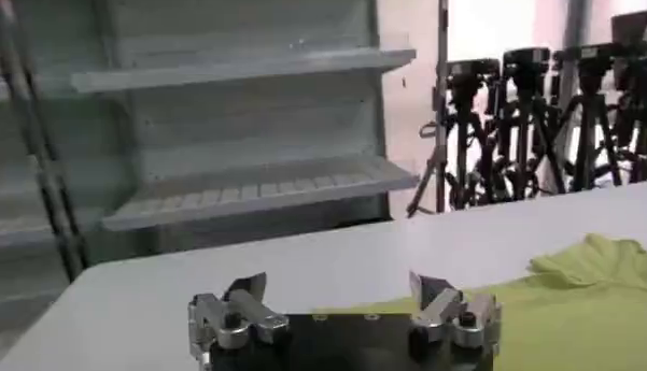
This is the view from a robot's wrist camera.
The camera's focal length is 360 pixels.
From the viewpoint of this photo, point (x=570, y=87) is 1461 mm away.
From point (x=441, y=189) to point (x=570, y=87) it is 913 mm.
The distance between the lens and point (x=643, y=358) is 294 mm.
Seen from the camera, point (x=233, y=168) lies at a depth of 1327 mm.
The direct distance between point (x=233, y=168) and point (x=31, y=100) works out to 657 mm.
